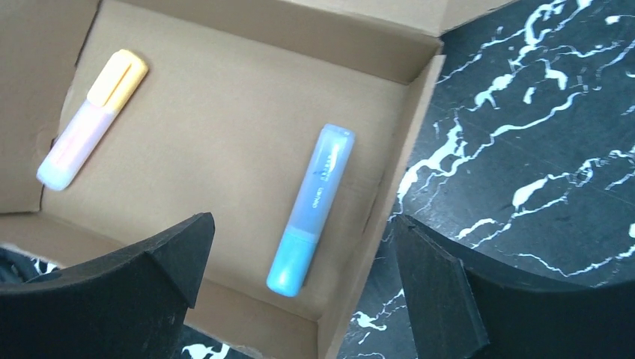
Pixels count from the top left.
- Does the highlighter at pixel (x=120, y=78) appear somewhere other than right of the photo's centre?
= yes
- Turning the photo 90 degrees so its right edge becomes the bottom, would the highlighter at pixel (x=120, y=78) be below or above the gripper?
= above
